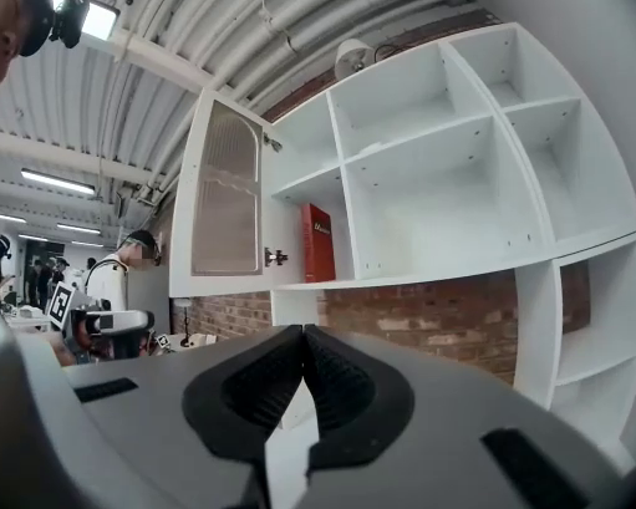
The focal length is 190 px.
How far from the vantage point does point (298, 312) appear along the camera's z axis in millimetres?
668

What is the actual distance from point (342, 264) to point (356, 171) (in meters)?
0.345

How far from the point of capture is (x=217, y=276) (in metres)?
0.427

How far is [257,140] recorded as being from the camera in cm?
58.4

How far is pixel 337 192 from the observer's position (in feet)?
2.099

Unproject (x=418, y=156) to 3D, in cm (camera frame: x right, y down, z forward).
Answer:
(27.9, -26.0, 44.2)

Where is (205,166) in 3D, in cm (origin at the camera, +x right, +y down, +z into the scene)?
(-30.2, -23.6, 42.3)

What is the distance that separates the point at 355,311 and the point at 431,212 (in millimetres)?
467

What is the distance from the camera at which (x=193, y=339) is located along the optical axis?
130.0cm

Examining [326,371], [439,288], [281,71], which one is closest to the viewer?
[326,371]

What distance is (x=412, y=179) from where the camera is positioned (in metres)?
0.575

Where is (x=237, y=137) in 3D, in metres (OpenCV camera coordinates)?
(-0.263, -0.382, 0.513)

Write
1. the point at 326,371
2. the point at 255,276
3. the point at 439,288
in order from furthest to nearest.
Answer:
1. the point at 439,288
2. the point at 255,276
3. the point at 326,371

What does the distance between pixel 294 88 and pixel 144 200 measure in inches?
112.44

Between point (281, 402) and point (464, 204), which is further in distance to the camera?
point (464, 204)

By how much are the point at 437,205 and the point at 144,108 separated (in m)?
2.489

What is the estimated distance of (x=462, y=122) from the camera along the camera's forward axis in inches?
12.21

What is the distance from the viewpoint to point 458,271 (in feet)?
1.057

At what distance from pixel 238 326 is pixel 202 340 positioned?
0.448m

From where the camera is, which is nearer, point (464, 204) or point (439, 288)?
point (464, 204)

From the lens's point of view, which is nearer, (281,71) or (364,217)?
(364,217)

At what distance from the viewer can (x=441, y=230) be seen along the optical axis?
0.540m

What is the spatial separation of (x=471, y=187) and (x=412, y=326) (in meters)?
0.504
